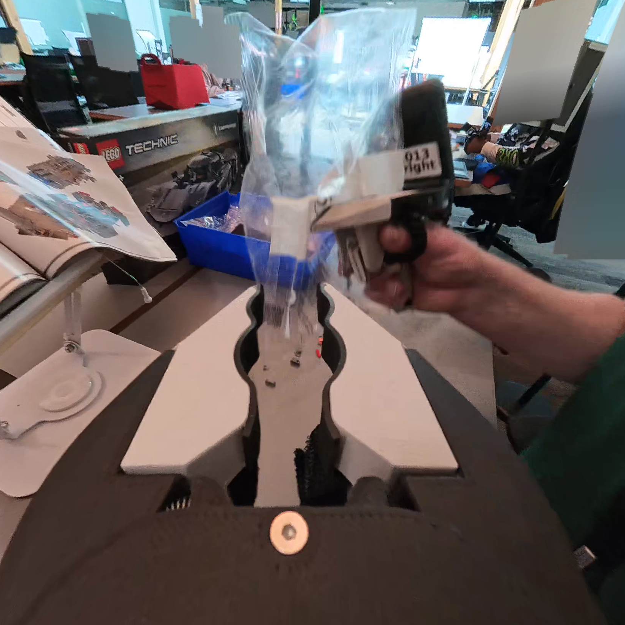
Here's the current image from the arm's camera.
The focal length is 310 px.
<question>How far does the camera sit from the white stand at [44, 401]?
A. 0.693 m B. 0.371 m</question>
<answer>B</answer>
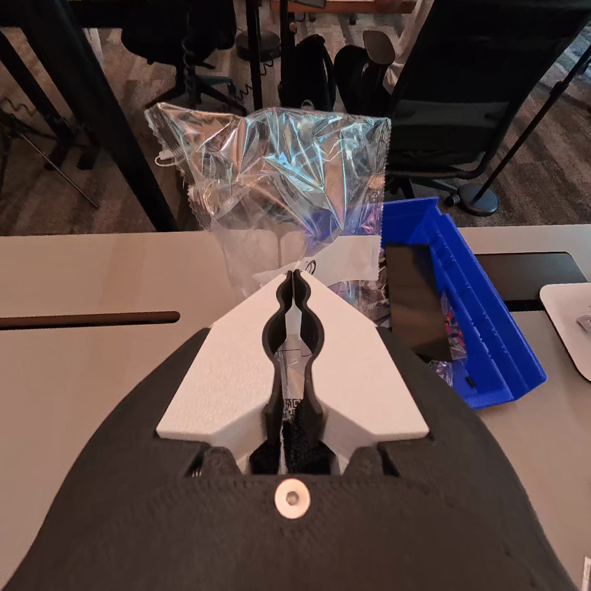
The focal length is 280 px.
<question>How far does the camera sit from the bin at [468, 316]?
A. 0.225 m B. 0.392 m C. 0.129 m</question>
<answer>B</answer>
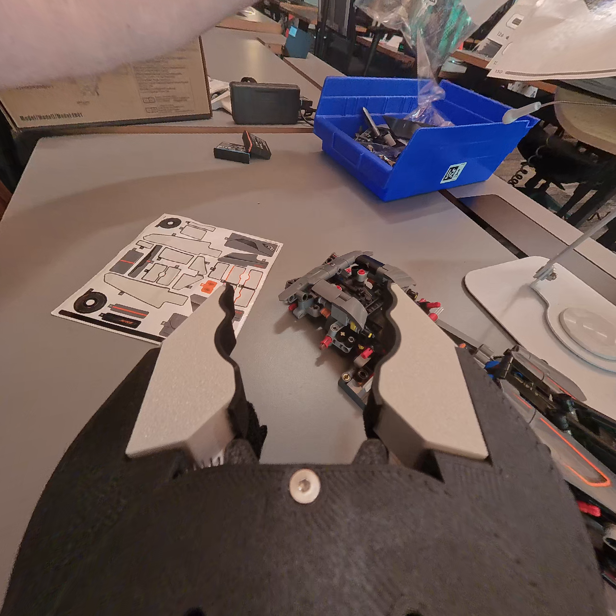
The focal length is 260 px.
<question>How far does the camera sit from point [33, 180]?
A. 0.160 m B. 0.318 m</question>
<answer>B</answer>
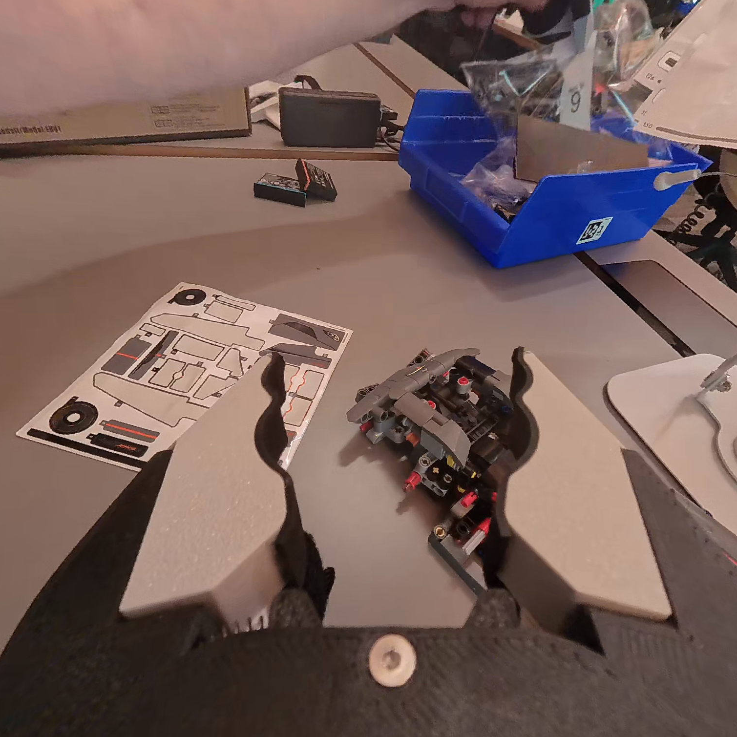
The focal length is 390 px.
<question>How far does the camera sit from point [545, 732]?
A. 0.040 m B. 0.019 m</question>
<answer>A</answer>
